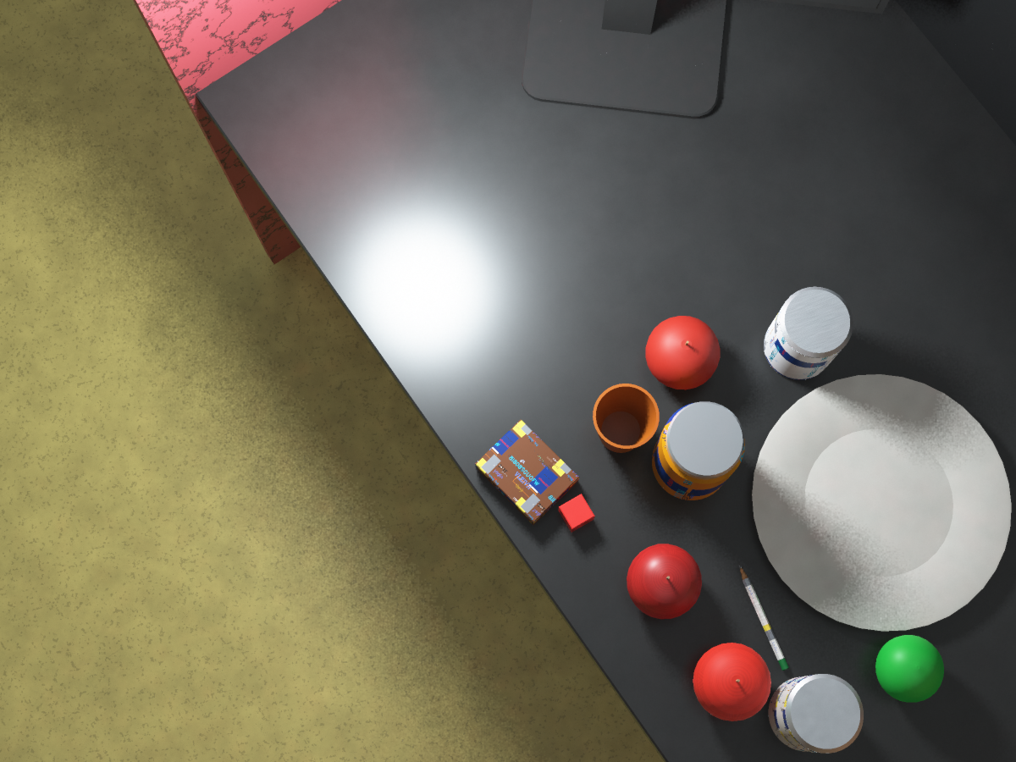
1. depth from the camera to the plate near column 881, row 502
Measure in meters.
1.60
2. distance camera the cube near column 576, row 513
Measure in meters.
1.57
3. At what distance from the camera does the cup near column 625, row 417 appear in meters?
1.62
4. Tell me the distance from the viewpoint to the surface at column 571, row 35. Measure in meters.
1.71
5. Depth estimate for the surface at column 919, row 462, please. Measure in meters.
1.60
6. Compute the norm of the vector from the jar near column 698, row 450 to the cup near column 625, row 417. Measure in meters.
0.16
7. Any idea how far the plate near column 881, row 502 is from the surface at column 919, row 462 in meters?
0.06
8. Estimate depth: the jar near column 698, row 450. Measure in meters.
1.47
